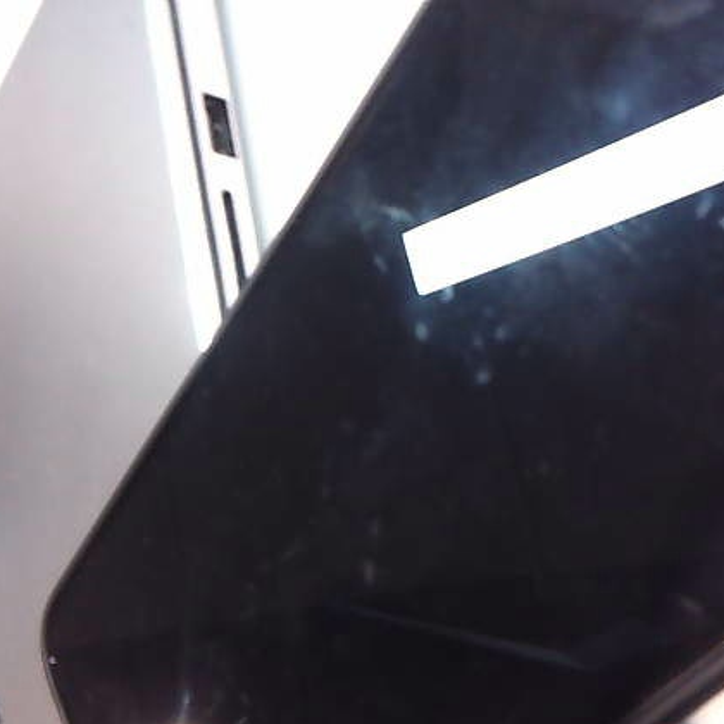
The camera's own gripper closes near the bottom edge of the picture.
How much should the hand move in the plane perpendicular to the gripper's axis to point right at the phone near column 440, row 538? 18mm to the right, 20mm up
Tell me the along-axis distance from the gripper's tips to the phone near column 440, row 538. 10mm
